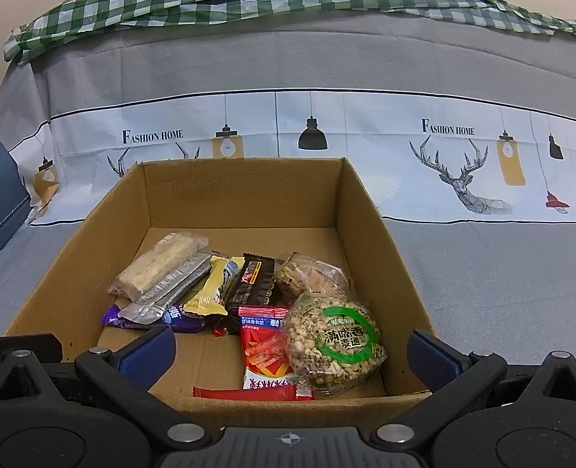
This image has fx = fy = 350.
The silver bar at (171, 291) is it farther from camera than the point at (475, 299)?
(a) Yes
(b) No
(b)
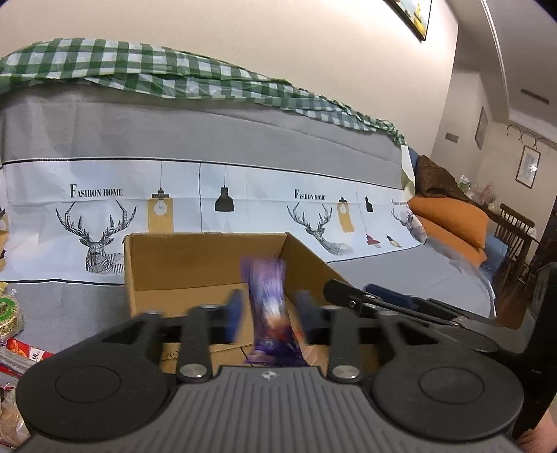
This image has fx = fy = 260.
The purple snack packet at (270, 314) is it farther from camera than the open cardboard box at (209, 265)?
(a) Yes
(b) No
(b)
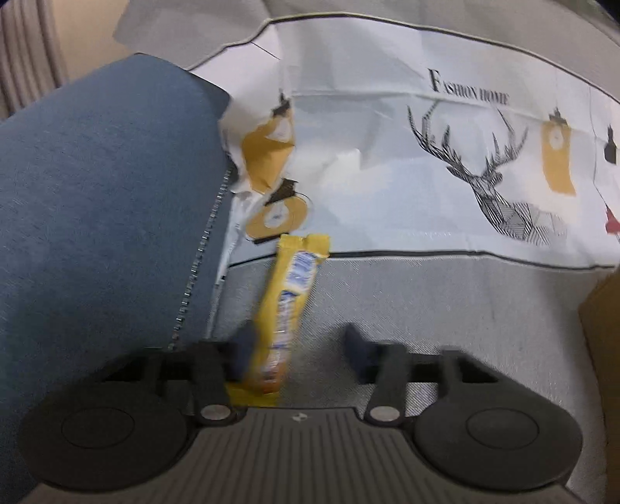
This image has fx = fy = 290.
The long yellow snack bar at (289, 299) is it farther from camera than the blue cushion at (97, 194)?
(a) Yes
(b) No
(a)
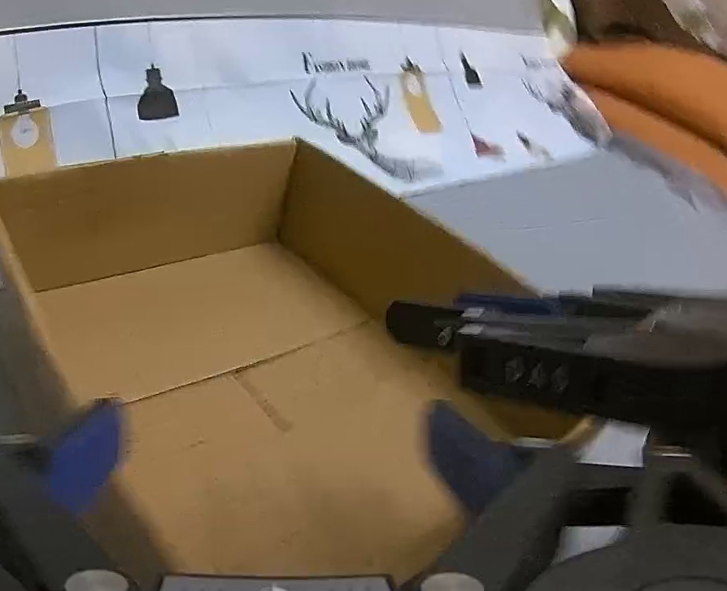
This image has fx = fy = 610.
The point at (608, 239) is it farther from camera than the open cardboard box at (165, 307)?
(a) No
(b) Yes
(b)
